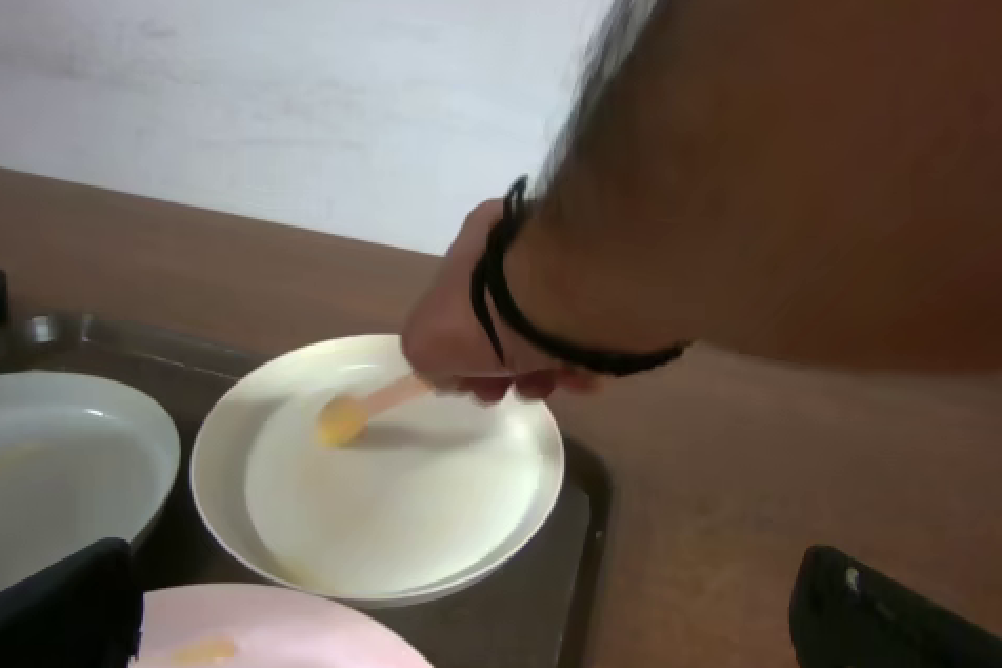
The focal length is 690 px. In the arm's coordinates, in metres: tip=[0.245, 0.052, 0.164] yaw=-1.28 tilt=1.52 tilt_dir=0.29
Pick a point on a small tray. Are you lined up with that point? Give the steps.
Small tray: at (499, 635)
Going straight down, the gripper lands: below the image
Offset right in the image ≈ 0.030 m
Offset up in the image ≈ 0.130 m
Image right, in the arm's axes = (cos(yaw), sin(yaw)) = (cos(-1.28), sin(-1.28)) = (0.287, -0.958)
Image up, in the arm's axes = (-sin(yaw), cos(yaw)) = (0.958, 0.287)
Move = offset right × image right + offset up × image up = 0.030 × (0.287, -0.958) + 0.130 × (0.958, 0.287) = (0.133, 0.009) m
Goal = tip + move = (0.245, 0.052) + (0.133, 0.009) = (0.378, 0.061) m
Distance to move = √(0.133² + 0.009²) = 0.133 m
Lined up (within 0.02 m)? 0.133 ≥ 0.02, so no
